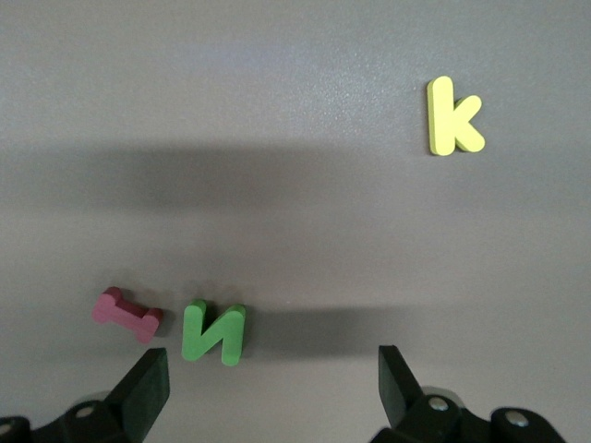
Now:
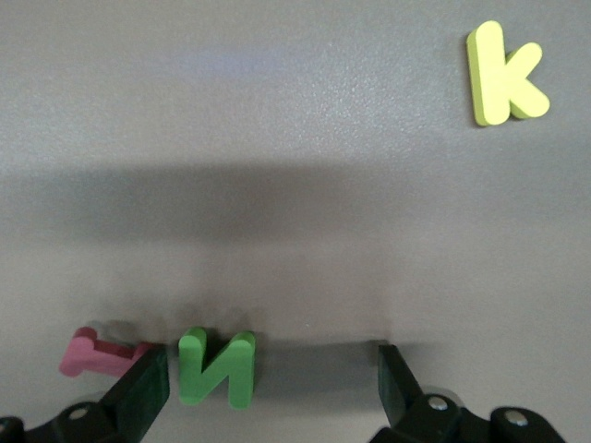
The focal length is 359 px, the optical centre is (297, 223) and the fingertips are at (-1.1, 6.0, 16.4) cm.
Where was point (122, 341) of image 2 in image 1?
[138, 299]
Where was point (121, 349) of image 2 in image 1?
[137, 309]
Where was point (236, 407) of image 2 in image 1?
[228, 364]
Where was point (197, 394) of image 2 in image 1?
[196, 352]
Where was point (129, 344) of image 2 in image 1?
[144, 305]
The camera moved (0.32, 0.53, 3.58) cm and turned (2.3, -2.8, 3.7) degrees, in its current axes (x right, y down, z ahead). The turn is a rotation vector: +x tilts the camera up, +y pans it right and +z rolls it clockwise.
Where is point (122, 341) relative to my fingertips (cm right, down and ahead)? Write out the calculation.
Same point in image 1: (138, 299)
Lens distortion: small
Without the rotation = (138, 299) rotated by (-2.3, 2.8, -3.7) degrees = (163, 322)
Parallax in x = 163 − 122 = 41 px
Pixels from centre = 163 − 297 = -134 px
Depth = (focal length × move right − pixels from centre × move ahead) ÷ parallax = (359 × 0.32 − (-134) × 3.58) ÷ 41 = (114.88 − (-479.72)) ÷ 41 = 594.6 ÷ 41 = 14.5 cm
Right of the camera = (x − centre x) × depth ÷ focal length = (122 − 297) × 14.5 ÷ 359 = -7.1 cm
Down from the camera = (y − centre y) × depth ÷ focal length = (341 − 223) × 14.5 ÷ 359 = 4.8 cm
Offset = (right, down, depth) − fingertips = (-7.1, 4.8, 14.5) − (-1.1, 6.0, 16.4) = (-6.0, -1.2, -1.9) cm
Would closing now pinch that exact spot? no
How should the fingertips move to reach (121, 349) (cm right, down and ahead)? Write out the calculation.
Same point in image 1: (137, 309)
Lens distortion: small
Without the rotation = (137, 309) rotated by (-2.3, 2.8, -3.7) degrees = (162, 332)
Parallax in x = 162 − 121 = 41 px
Pixels from centre = 162 − 297 = -135 px
Depth = (focal length × move right − pixels from centre × move ahead) ÷ parallax = (359 × 0.32 − (-135) × 3.58) ÷ 41 = (114.88 − (-483.3)) ÷ 41 = 598.18 ÷ 41 = 14.6 cm
Right of the camera = (x − centre x) × depth ÷ focal length = (121 − 297) × 14.6 ÷ 359 = -7.2 cm
Down from the camera = (y − centre y) × depth ÷ focal length = (349 − 223) × 14.6 ÷ 359 = 5.1 cm
Offset = (right, down, depth) − fingertips = (-7.2, 5.1, 14.6) − (-1.1, 6.0, 16.4) = (-6.1, -0.9, -1.8) cm
Would closing now pinch that exact spot? no
